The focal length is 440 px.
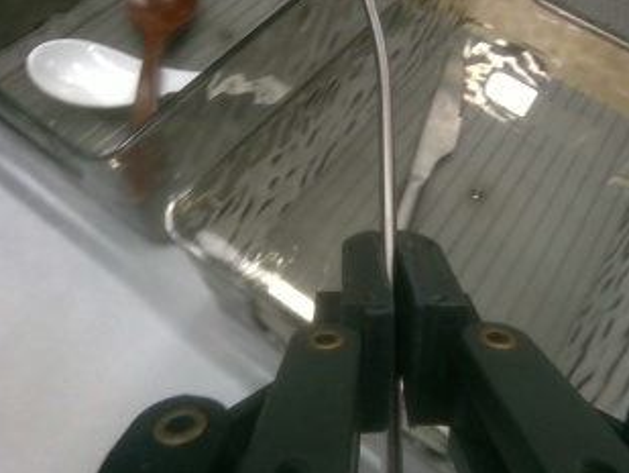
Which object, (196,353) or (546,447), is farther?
(196,353)

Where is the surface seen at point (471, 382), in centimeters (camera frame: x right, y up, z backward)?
(2.4, -2.2, -6.4)

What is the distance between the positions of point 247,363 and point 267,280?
3.9 centimetres

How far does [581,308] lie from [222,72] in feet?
0.651

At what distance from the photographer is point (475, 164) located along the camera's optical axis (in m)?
0.245

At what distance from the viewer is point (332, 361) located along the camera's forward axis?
0.065m

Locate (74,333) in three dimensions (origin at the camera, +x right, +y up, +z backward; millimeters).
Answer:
(-107, -43, -205)

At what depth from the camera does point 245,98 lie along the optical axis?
200 millimetres

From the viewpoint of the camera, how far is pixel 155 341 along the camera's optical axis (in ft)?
0.668

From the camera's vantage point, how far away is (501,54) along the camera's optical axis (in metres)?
0.281

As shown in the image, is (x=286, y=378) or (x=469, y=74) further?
(x=469, y=74)

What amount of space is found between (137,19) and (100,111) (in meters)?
0.063

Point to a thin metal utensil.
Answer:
(385, 141)

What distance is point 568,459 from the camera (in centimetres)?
4.6

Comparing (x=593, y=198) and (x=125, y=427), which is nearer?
(x=125, y=427)

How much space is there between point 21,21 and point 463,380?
318 millimetres

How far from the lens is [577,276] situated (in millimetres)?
217

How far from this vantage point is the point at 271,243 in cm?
22.1
